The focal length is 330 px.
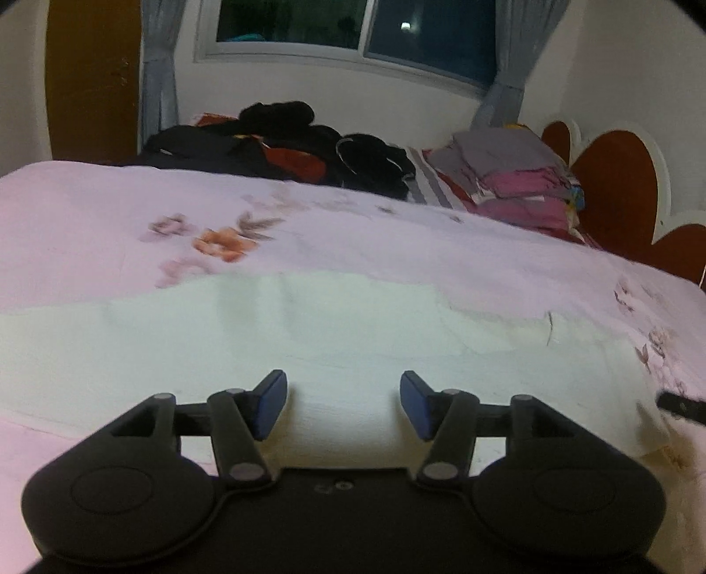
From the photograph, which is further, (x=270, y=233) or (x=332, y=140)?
(x=332, y=140)

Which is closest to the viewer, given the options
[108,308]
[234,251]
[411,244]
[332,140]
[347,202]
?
[108,308]

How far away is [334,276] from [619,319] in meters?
0.400

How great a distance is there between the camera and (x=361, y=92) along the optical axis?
59.73 inches

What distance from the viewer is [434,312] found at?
274 mm

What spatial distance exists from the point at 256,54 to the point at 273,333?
5.831ft

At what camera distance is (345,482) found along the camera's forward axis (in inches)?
2.30

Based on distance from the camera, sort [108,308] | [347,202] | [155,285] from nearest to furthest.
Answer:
[108,308] → [155,285] → [347,202]

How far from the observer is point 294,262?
288 mm

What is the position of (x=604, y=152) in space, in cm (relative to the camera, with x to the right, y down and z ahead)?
(123.1, -68.7, 106.5)

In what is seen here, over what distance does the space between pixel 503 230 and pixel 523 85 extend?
1.643 metres

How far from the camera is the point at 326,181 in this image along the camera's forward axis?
3.310 ft

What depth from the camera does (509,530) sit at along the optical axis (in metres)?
0.040

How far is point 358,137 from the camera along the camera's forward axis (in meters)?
1.073

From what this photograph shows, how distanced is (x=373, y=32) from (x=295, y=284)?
1.764 m

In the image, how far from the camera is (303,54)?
137.8cm

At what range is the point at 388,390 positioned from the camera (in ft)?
0.694

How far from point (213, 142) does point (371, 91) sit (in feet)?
3.395

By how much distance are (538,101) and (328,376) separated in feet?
6.905

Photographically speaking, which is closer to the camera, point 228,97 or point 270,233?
point 270,233

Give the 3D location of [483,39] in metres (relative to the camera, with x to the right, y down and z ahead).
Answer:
(0.790, -1.461, 1.295)

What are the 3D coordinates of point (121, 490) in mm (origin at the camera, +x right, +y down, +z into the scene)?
(-44, 38, 45)
